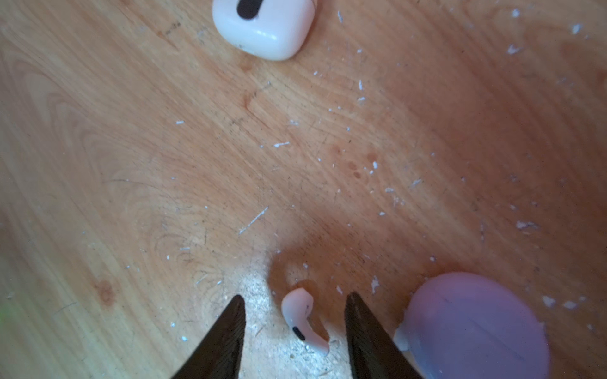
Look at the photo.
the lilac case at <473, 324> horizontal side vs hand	right
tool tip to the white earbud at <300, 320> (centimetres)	2
